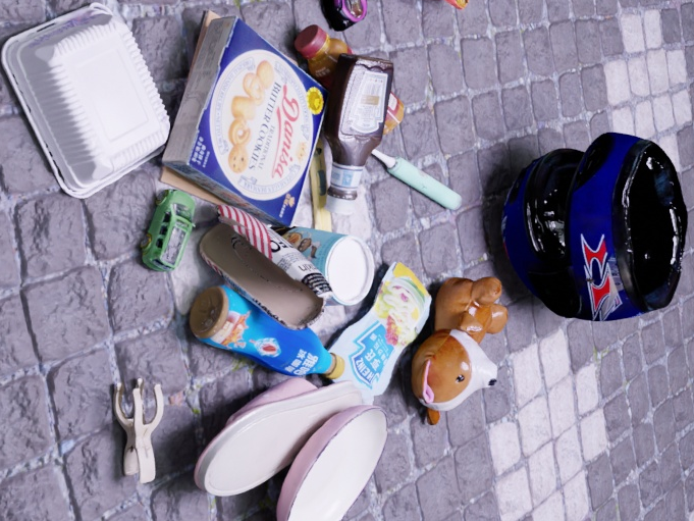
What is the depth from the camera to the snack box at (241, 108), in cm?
106.1
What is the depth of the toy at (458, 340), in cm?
128.2
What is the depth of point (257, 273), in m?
0.99
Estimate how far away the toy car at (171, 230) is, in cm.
100.4
